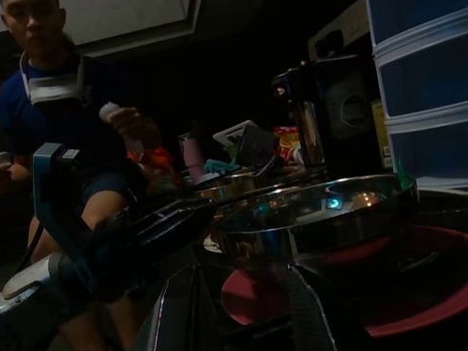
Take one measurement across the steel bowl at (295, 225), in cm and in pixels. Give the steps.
Real size ~ 15.3 cm
Edges: (217, 240), (417, 203)
Size in pixels = sqrt((417 - 217)**2 + (240 - 203)**2) = 203 px
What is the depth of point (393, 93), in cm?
57.0
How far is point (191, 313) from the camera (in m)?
0.082
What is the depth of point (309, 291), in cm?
9.0
